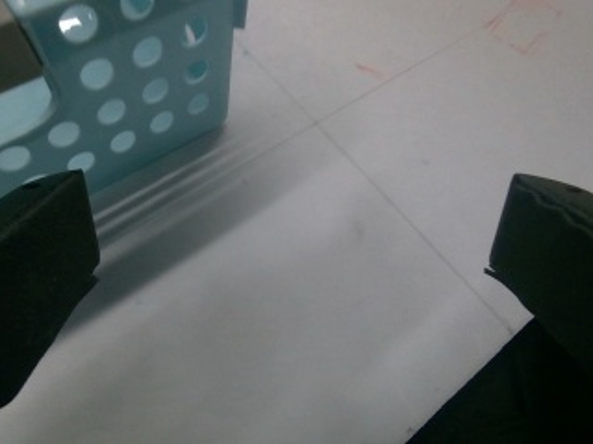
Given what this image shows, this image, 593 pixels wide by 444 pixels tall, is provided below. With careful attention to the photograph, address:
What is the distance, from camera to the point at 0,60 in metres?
0.070

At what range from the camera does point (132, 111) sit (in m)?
0.122

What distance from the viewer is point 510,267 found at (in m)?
0.085

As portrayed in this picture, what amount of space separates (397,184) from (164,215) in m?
0.093

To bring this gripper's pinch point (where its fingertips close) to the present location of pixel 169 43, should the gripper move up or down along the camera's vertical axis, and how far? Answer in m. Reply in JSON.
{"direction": "up", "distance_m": 0.046}

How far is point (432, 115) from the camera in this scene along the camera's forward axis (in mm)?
184

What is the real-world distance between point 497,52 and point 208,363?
0.656 ft

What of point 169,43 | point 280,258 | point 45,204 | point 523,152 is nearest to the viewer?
point 45,204

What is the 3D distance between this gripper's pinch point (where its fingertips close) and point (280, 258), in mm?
41

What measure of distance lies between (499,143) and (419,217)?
0.186ft

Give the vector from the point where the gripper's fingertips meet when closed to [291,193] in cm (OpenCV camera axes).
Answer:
(0.1, -0.7, 4.9)

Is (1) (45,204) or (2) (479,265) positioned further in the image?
(2) (479,265)

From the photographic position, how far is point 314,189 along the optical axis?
0.523ft

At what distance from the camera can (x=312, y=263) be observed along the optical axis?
0.146m

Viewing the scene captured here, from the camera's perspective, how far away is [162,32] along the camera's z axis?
0.105m

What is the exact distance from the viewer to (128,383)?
0.120 meters

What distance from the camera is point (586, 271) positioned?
6.8 centimetres

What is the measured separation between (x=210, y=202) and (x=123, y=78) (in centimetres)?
5.5

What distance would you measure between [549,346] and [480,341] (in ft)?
0.077

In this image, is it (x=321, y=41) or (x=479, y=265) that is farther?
(x=321, y=41)

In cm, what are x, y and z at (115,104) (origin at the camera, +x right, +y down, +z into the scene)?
(-5.3, -3.5, 11.5)

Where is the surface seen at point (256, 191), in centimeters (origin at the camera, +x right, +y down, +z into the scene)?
(-1.6, -1.2, 15.5)

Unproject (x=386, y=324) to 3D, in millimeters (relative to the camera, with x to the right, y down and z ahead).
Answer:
(30, 35, 140)

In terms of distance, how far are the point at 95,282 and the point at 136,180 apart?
42 mm

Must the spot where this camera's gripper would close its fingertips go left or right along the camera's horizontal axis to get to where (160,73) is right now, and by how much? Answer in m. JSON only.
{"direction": "left", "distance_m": 0.037}

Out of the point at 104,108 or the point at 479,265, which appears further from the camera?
the point at 479,265

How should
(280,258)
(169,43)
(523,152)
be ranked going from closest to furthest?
(169,43), (280,258), (523,152)
